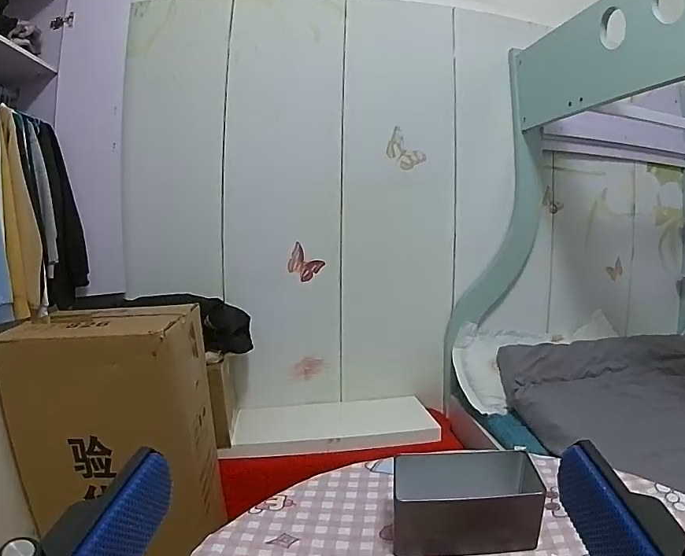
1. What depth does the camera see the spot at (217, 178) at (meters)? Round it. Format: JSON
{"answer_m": 1.55}
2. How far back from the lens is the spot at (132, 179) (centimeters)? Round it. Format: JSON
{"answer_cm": 151}
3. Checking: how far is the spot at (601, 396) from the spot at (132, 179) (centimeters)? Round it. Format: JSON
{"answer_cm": 161}
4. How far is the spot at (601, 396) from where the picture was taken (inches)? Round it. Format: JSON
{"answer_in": 48}
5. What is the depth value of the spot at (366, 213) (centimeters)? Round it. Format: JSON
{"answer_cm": 162}
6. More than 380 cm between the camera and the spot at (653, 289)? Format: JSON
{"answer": false}
